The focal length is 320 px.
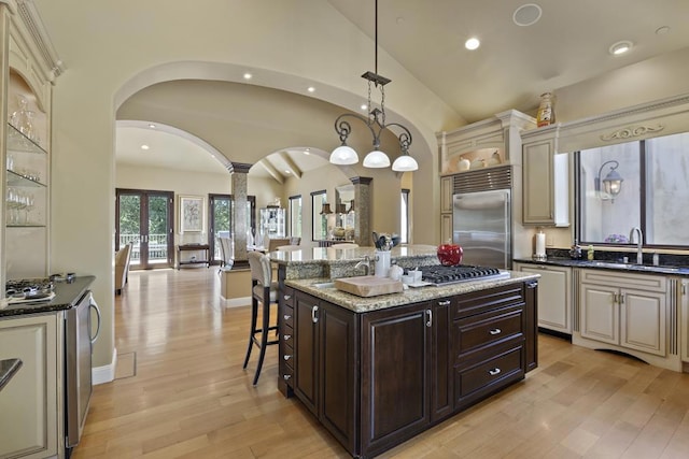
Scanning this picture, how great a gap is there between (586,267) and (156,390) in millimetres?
4284

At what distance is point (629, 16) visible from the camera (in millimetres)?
3104

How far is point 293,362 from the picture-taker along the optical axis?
2.41m

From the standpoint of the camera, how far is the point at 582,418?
222 cm

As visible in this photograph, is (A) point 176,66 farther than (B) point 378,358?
Yes

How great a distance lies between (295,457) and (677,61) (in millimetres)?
5011

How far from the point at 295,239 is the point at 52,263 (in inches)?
292

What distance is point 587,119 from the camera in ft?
12.2

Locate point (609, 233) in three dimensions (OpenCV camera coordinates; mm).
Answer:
(3171, 51, 3877)

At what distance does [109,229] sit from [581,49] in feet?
16.6

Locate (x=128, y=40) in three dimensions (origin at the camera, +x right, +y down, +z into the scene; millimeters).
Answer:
(-1850, -1624, 2781)

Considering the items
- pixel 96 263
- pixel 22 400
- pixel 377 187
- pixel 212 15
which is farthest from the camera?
pixel 377 187

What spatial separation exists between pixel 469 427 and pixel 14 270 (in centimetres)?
334

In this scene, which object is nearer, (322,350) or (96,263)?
(322,350)

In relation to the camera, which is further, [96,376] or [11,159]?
[96,376]

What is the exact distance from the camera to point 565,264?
363cm

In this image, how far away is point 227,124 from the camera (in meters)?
5.07

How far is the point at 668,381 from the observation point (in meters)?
2.78

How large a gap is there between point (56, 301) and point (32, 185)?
1.13 metres

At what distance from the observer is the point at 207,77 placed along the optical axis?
11.3 feet

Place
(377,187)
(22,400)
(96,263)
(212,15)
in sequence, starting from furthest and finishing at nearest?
(377,187) > (212,15) > (96,263) > (22,400)

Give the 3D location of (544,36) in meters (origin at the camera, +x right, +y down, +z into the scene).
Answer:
(2.18, -2.11, 3.54)

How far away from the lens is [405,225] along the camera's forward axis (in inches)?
369
